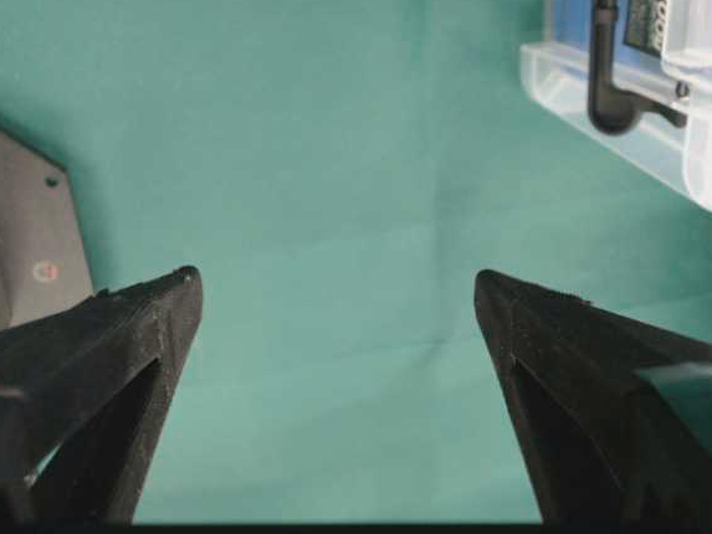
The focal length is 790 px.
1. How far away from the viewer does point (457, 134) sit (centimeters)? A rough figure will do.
42
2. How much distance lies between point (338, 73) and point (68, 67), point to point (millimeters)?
127
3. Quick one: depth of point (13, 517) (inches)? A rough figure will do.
4
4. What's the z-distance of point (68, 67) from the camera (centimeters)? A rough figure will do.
36
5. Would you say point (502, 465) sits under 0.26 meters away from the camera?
Nope.
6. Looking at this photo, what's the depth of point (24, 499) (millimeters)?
92
